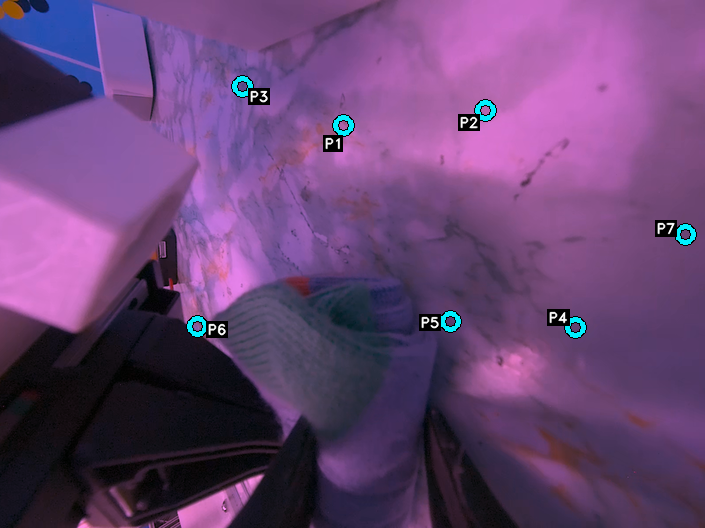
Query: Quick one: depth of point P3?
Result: Seen from the camera, point P3 lies at a depth of 17 cm.
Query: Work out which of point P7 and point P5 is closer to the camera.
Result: Looking at point P7 and point P5, the camera sits closer to point P7.
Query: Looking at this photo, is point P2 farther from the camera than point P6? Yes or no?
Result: No
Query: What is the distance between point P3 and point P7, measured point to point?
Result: The distance separating point P3 and point P7 is roughly 20 cm.
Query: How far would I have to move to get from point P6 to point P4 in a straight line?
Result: The distance from point P6 to point P4 is 36 cm.
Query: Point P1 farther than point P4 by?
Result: Subtracting the depth of point P4 from that of point P1 gives 5 cm.
